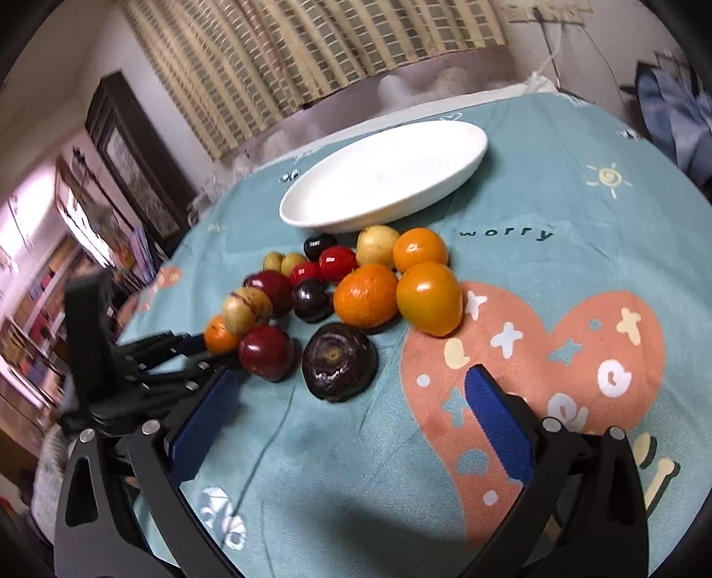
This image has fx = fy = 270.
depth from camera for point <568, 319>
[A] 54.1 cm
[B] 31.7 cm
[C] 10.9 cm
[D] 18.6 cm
[C] 10.9 cm
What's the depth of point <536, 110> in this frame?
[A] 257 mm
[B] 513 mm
[A] 257 mm
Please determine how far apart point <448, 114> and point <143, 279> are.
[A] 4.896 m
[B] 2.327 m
[B] 2.327 m
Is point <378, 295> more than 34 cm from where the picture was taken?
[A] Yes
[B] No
[B] No
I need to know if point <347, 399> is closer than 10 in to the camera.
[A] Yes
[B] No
[A] Yes
